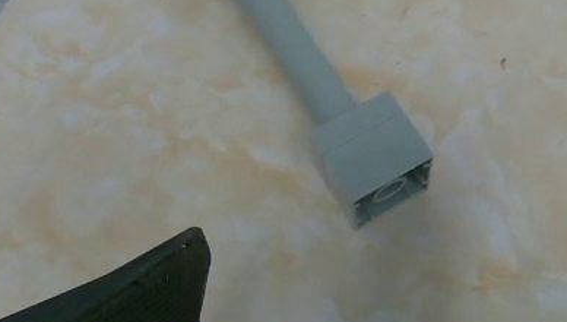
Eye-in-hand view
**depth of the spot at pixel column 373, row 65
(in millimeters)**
Estimated at 253 millimetres.

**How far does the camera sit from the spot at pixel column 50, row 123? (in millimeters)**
264 millimetres or so.

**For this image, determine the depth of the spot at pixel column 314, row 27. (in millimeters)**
264 millimetres, roughly.

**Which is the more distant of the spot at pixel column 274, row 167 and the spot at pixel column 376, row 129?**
It would be the spot at pixel column 274, row 167.

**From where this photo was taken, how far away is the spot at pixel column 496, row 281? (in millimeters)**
Looks like 212 millimetres.

